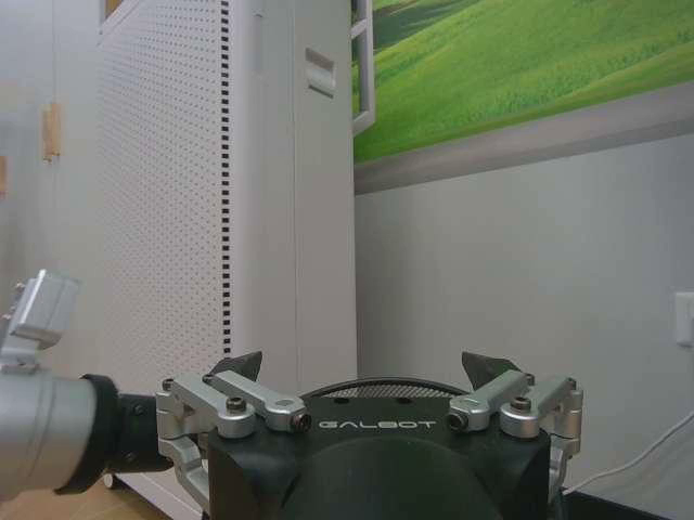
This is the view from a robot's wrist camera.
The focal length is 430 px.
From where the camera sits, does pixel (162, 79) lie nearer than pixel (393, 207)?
yep
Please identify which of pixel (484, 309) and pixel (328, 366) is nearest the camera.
pixel (328, 366)
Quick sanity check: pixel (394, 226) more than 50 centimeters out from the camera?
yep
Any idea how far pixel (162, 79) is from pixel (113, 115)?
23.9 centimeters
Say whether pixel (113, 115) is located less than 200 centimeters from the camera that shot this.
yep
